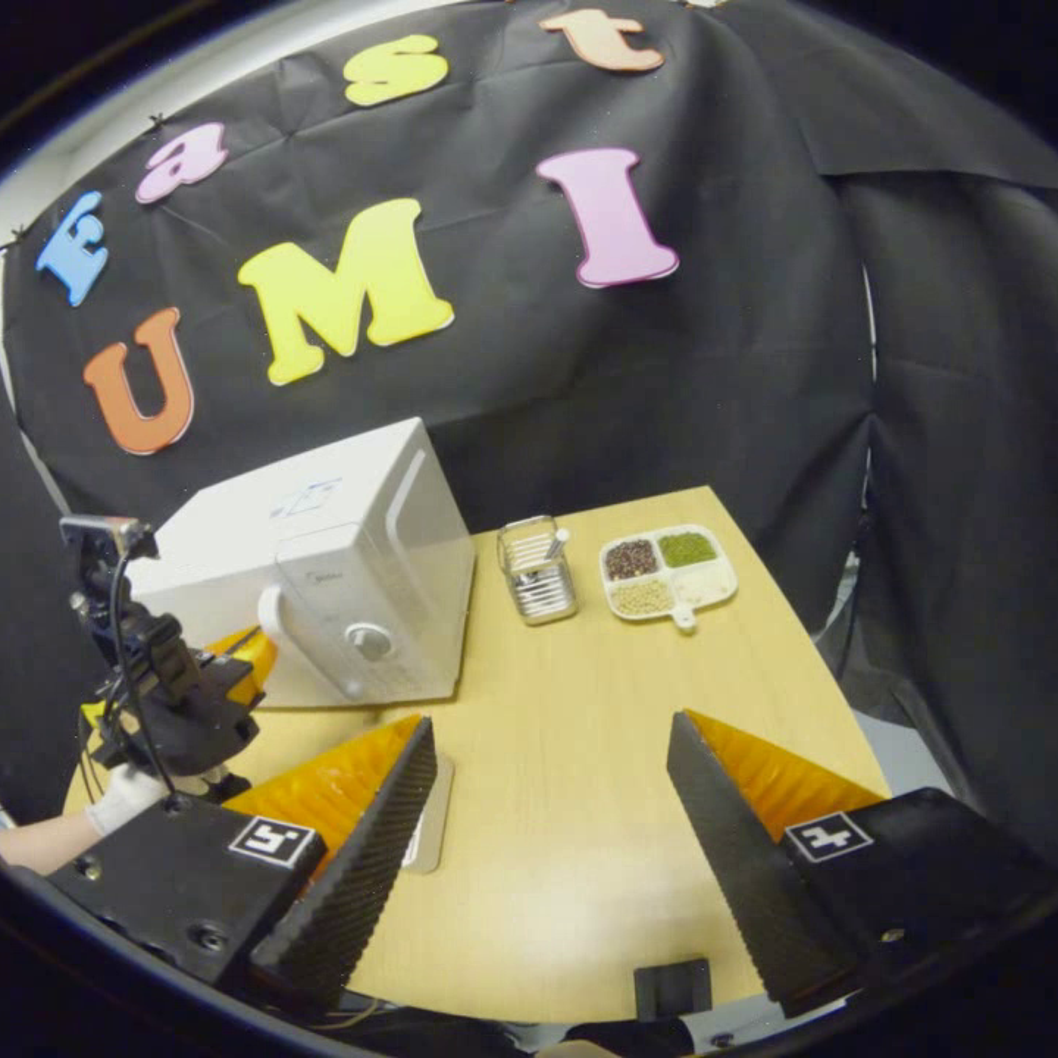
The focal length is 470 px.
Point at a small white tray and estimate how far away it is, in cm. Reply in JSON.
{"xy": [694, 597], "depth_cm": 51.5}
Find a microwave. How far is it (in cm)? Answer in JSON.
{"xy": [315, 548], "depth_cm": 35.8}
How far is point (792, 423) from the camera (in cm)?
74.8
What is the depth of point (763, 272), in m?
0.592
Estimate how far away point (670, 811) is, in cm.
32.0
